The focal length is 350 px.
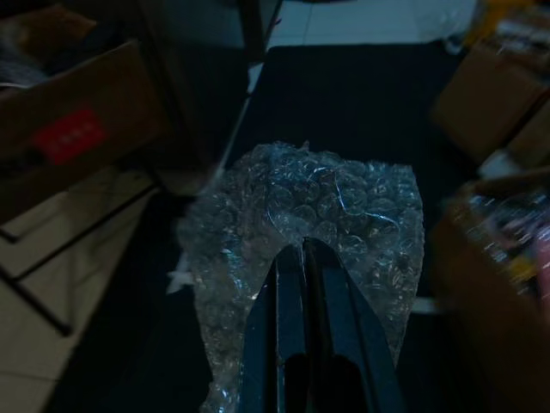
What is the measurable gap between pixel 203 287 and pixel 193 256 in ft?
0.044

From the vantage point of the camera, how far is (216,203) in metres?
0.144

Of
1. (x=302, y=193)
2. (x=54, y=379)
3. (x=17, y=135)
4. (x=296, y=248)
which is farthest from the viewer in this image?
(x=54, y=379)

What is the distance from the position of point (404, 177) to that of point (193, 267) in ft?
0.305

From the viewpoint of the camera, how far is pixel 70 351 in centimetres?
86.2

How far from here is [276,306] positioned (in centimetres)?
7.8

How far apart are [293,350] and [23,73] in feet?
2.411

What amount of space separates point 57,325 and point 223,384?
3.058 feet

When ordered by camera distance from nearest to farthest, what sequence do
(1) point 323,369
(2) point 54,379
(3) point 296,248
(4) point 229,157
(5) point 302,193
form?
(1) point 323,369 < (3) point 296,248 < (5) point 302,193 < (2) point 54,379 < (4) point 229,157

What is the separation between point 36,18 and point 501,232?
0.984m

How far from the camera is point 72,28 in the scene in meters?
0.777

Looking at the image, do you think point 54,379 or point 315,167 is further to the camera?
point 54,379

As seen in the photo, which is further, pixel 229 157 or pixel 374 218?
pixel 229 157

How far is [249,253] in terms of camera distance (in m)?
0.129

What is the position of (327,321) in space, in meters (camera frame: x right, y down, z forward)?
(0.011, 0.025, 0.073)

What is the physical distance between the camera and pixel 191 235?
0.143m

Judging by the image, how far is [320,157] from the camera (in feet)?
0.480

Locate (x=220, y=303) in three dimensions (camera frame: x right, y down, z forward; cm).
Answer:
(-2.0, 3.7, 12.8)

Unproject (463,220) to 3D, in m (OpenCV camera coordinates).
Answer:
(0.304, 0.030, 0.560)

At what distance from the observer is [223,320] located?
0.412 ft

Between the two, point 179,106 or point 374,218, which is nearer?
point 374,218

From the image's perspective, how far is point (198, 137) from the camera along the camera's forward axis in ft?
3.522
